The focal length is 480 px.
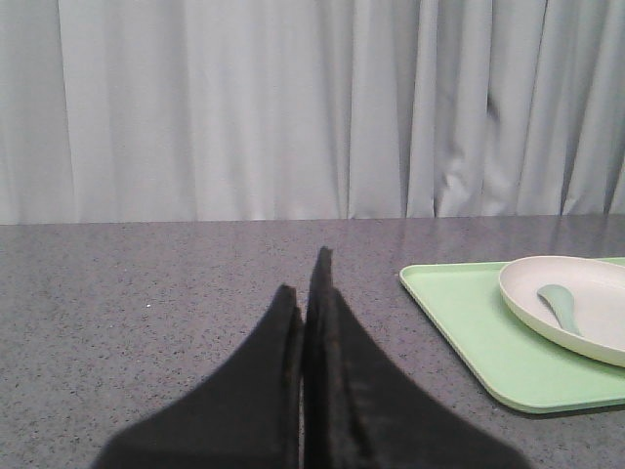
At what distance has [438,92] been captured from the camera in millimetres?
815

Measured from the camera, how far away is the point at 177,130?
754 millimetres

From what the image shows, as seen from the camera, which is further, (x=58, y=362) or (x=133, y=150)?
(x=133, y=150)

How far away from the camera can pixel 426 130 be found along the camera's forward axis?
2.691ft

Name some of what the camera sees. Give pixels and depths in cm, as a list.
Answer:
- light-green tray [470, 312]: 53.8 cm
- grey-green spoon [560, 305]: 53.7 cm

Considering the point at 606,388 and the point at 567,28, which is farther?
the point at 567,28

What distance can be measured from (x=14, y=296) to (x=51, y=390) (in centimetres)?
19.6

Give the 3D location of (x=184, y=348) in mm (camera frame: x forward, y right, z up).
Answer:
(459, -123, -129)

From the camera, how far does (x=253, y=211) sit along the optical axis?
823 millimetres

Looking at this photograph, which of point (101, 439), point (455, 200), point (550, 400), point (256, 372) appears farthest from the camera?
point (455, 200)

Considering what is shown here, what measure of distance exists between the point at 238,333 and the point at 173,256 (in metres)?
0.221

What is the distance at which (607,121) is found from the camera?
2.882 ft

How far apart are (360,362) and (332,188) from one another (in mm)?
756

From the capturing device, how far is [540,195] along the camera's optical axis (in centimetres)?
91.3

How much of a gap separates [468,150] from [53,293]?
676mm

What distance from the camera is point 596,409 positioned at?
15.69 inches

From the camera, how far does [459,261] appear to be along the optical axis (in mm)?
688

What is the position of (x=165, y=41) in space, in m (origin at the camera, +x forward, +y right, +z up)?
(0.712, -0.218, 0.253)
